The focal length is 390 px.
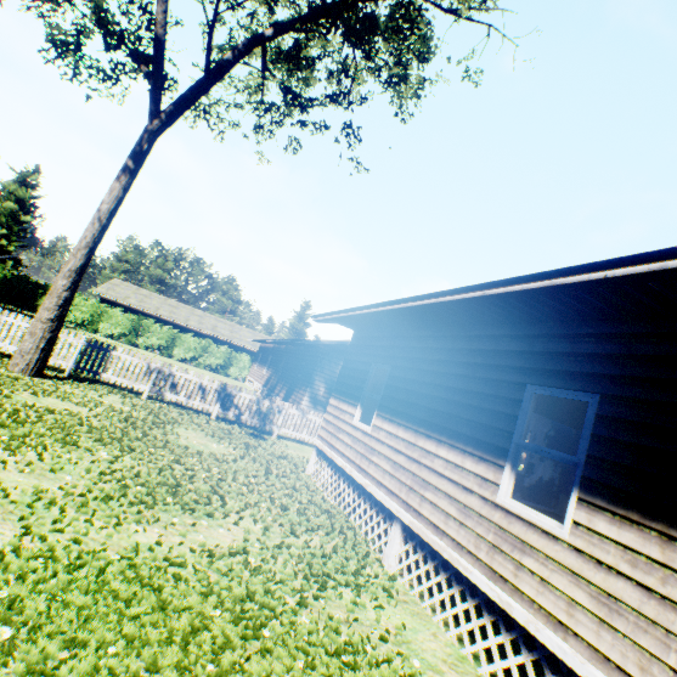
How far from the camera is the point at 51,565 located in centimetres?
391

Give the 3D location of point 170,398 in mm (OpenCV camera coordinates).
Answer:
(-6026, 2137, 14380)

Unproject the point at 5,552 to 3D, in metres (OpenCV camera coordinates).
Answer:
(-3.13, 2.01, 3.87)

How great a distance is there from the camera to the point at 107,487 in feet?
19.6

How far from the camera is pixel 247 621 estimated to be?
4199 millimetres

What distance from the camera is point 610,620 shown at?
3551 mm

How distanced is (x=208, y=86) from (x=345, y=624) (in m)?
14.9

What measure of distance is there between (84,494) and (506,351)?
638cm

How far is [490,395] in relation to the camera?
587 centimetres

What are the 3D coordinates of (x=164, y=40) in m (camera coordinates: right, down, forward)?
(-5.44, -9.37, 12.07)

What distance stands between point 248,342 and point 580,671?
138ft

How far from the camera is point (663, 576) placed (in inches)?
130

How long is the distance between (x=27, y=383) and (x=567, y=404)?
45.0 feet

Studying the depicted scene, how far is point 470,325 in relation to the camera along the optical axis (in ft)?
22.6

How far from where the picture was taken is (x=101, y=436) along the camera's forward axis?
27.0 feet

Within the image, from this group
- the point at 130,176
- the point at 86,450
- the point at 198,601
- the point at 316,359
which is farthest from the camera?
the point at 316,359

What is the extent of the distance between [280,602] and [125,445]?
5.22 metres

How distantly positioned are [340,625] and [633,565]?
10.3 feet

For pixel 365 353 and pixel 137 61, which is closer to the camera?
pixel 365 353

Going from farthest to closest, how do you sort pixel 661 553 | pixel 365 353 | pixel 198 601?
pixel 365 353
pixel 198 601
pixel 661 553

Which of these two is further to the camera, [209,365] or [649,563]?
[209,365]

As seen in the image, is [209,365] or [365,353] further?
[209,365]

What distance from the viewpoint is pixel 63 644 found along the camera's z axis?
3160mm
